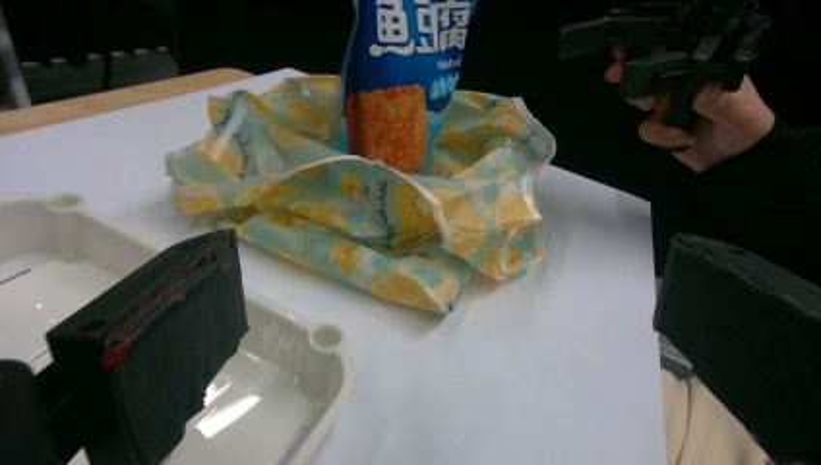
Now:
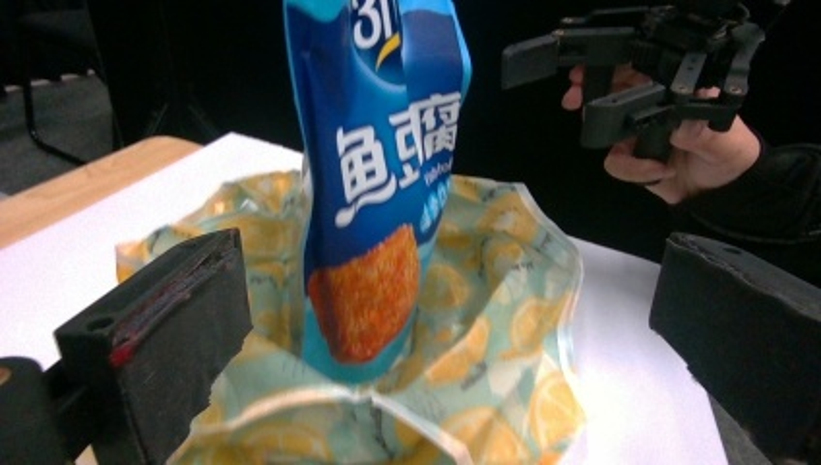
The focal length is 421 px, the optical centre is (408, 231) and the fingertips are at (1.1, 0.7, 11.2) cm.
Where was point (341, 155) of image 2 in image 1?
[378, 6]
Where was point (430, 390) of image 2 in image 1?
[422, 176]
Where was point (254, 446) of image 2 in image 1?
[294, 212]
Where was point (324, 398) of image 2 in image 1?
[348, 158]
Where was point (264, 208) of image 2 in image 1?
[314, 96]
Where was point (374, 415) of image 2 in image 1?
[381, 190]
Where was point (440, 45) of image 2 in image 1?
out of view
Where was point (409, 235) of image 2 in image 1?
[421, 95]
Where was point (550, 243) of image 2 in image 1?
[534, 136]
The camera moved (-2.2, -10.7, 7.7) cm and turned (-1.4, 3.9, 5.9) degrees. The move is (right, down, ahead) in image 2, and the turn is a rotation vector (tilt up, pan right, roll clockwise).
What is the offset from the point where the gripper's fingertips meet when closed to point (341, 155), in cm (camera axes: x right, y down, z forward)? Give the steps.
Match in image 1: (378, 6)
Lens distortion: small
Corrected for the turn = (378, 6) rotated by (1.4, -3.9, -5.9) degrees = (324, -4)
Disparity in y = -4 - 155 = -159 px
Pixels from centre = -4 - 231 = -235 px
Depth = (focal length × move down - pixels from centre × move ahead) / disparity = (421 × (-10.7) - (-235) × 7.7) / (-159) = (-4504.7 - (-1809.5)) / (-159) = -2695.2 / (-159) = 17.0 cm
Right of the camera = (x - centre x) × depth / focal length = (341 - 408) × 17.0 / 421 = -2.7 cm
Down from the camera = (y - centre y) × depth / focal length = (155 - 231) × 17.0 / 421 = -3.1 cm
Offset = (right, down, depth) - fingertips = (-2.7, -3.1, 17.0) - (1.1, 0.7, 11.2) = (-3.8, -3.8, 5.8) cm
Would the fingertips close on that exact spot? no
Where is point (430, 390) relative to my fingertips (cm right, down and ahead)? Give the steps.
Match in image 1: (422, 176)
Lens distortion: small
Corrected for the turn = (422, 176) rotated by (1.4, -3.9, -5.9) degrees = (387, 166)
Disparity in y = 166 - 390 = -224 px
Pixels from centre = 166 - 231 = -65 px
Depth = (focal length × move down - pixels from centre × move ahead) / disparity = (421 × (-10.7) - (-65) × 7.7) / (-224) = (-4504.7 - (-500.5)) / (-224) = -4004.2 / (-224) = 17.9 cm
Right of the camera = (x - centre x) × depth / focal length = (430 - 408) × 17.9 / 421 = 0.9 cm
Down from the camera = (y - centre y) × depth / focal length = (390 - 231) × 17.9 / 421 = 6.8 cm
Offset = (right, down, depth) - fingertips = (0.9, 6.8, 17.9) - (1.1, 0.7, 11.2) = (-0.2, 6.1, 6.7) cm
Would the fingertips close on that exact spot? no
